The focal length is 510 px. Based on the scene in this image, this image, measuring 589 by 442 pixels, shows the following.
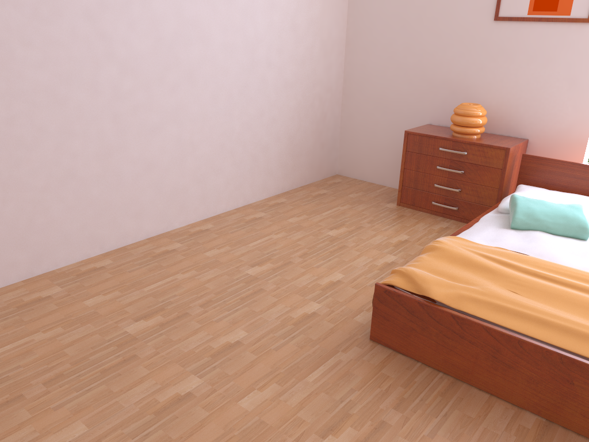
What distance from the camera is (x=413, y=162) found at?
13.2ft

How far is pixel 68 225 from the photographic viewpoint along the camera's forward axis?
2959 millimetres

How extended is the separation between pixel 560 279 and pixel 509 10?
7.48ft

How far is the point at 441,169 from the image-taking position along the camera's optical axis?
12.7 ft

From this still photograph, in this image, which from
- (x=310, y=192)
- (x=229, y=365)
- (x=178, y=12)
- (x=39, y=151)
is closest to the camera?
(x=229, y=365)

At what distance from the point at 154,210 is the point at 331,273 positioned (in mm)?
1275

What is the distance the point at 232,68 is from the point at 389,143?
1644mm

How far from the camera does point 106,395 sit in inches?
78.4

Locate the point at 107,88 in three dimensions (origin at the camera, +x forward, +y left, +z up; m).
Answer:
(2.93, 1.07, 0.76)

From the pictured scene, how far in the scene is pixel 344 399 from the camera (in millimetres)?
2010

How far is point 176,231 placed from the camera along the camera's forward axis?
356cm

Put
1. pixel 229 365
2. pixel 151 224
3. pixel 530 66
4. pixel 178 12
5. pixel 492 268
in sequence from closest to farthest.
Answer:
pixel 229 365 < pixel 492 268 < pixel 178 12 < pixel 151 224 < pixel 530 66

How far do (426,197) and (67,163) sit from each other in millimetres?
2596

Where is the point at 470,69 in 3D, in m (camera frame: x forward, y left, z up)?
(3.96, -1.36, 1.17)

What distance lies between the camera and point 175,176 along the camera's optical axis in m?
3.48

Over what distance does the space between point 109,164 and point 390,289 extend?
1848 millimetres

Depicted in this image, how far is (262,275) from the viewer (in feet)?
9.73

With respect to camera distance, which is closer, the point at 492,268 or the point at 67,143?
the point at 492,268

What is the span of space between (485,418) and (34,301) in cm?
221

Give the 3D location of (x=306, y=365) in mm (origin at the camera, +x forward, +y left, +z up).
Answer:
(2202, -53, -624)

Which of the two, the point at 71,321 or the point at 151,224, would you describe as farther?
the point at 151,224

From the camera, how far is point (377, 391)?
81.2 inches

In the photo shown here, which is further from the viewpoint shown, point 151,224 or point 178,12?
point 151,224
